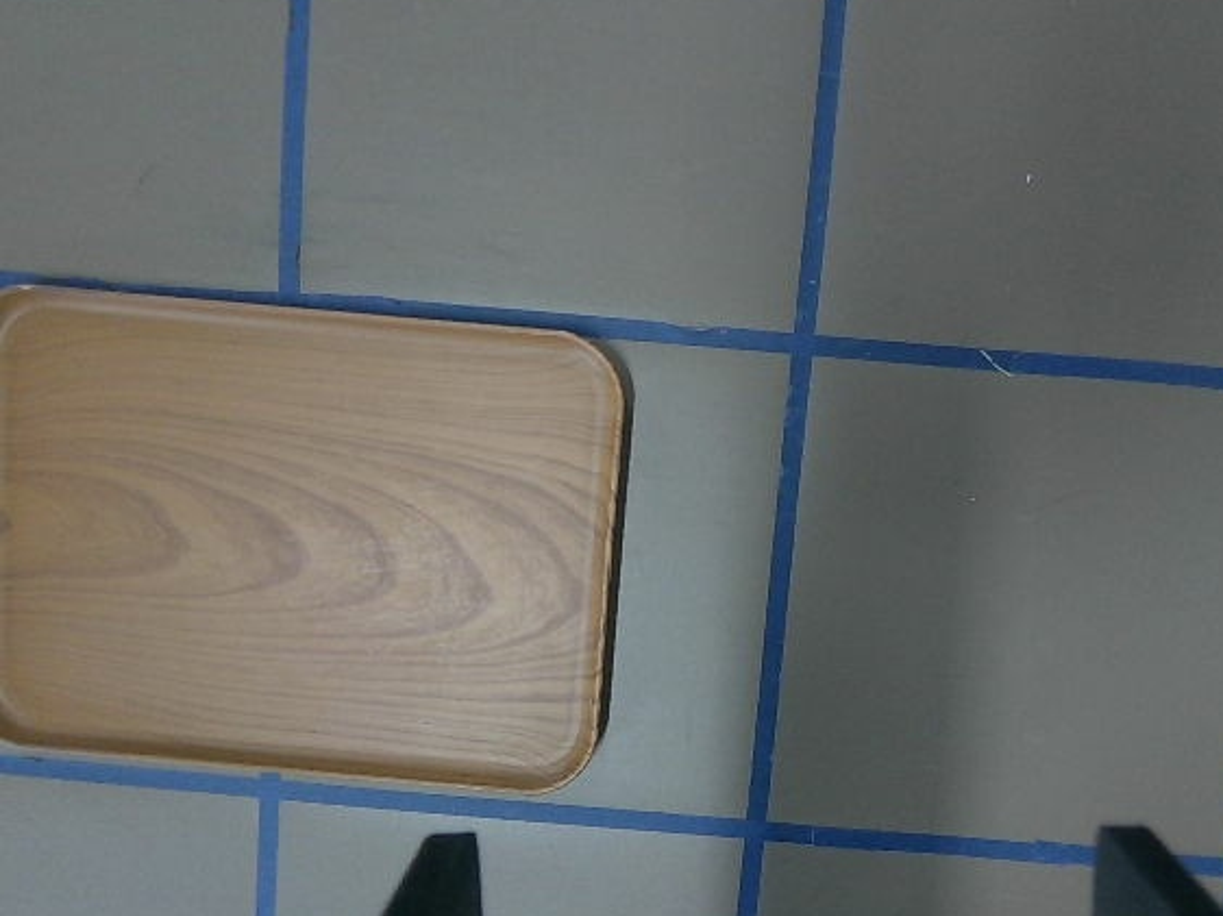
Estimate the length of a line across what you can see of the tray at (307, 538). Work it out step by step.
Real span ≈ 22.5 cm
Edge pixels: (278, 766), (317, 311)
Apparent span = √((317 - 278)² + (766 - 311)²) = 457 px
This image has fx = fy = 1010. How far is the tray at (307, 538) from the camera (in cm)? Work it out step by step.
Depth = focal length × real span / apparent span = 1010 × 22.5 / 457 = 49.7 cm
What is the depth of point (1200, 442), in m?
0.479
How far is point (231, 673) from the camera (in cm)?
49.6
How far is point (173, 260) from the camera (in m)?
0.474
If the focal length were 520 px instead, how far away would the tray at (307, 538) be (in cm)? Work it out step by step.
Depth = focal length × real span / apparent span = 520 × 22.5 / 457 = 25.6 cm
